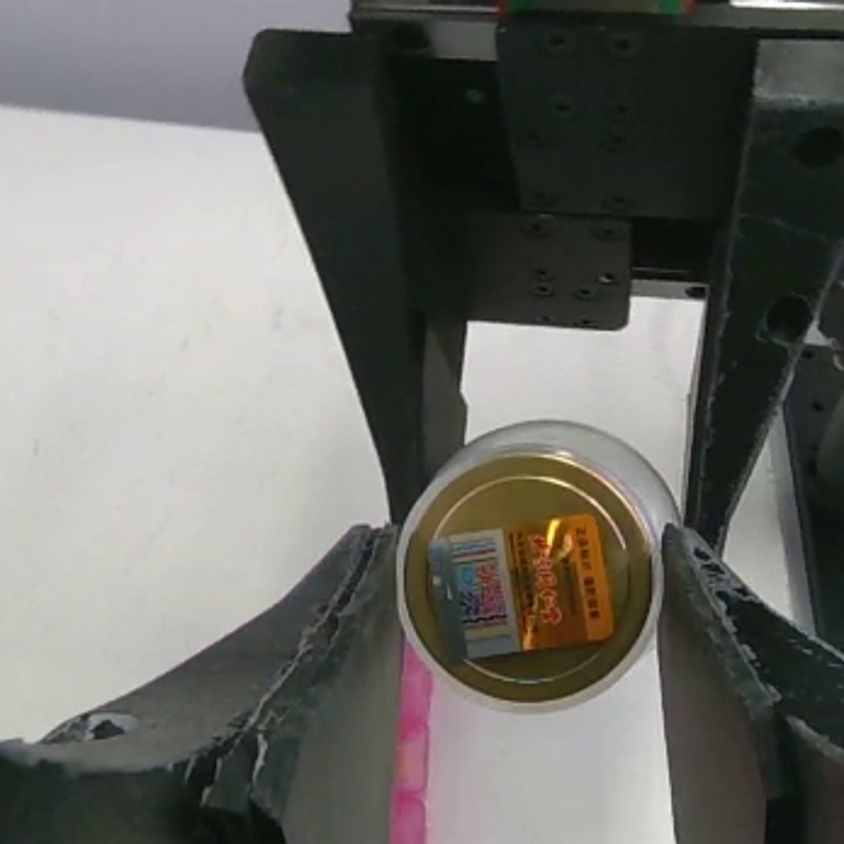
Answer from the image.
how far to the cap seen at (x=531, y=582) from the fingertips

It measures 11 mm.

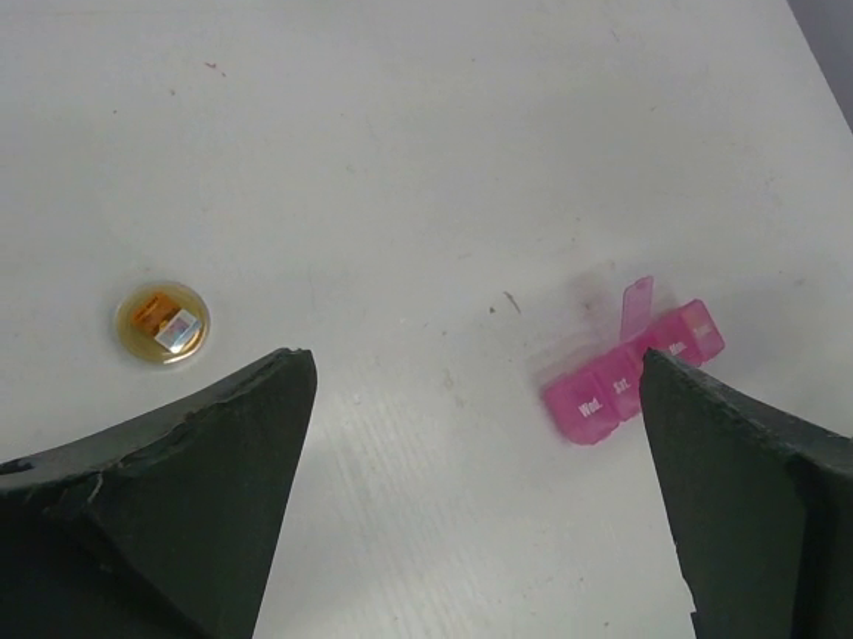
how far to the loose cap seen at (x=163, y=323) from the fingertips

It measures 174 mm.

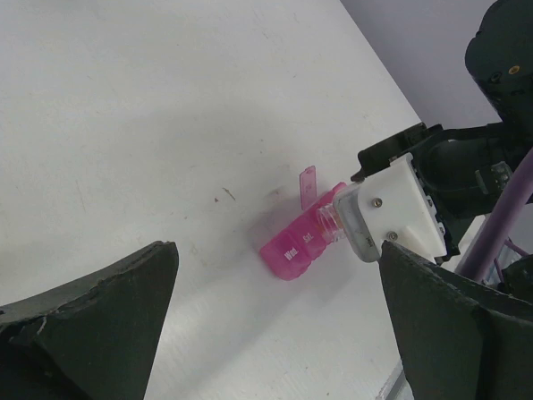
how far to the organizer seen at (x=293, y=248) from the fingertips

It measures 161 mm.

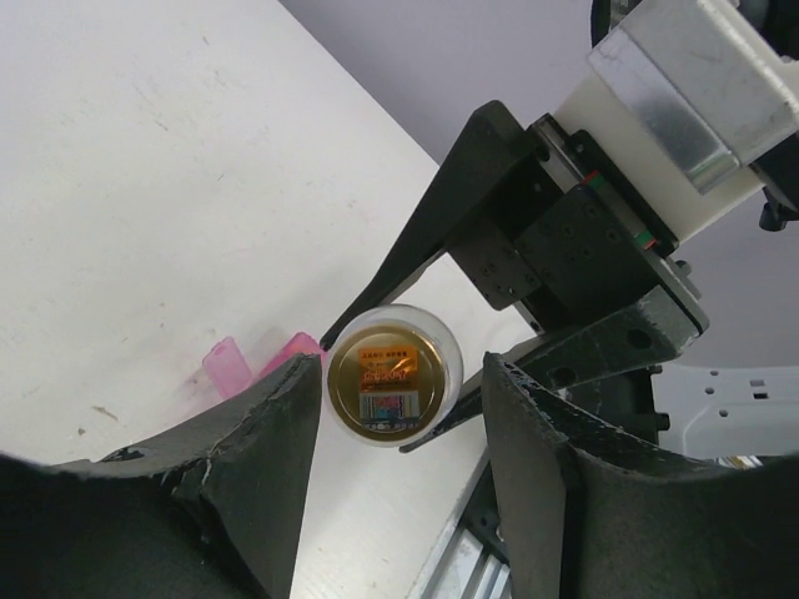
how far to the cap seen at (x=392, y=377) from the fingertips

It measures 5 mm.

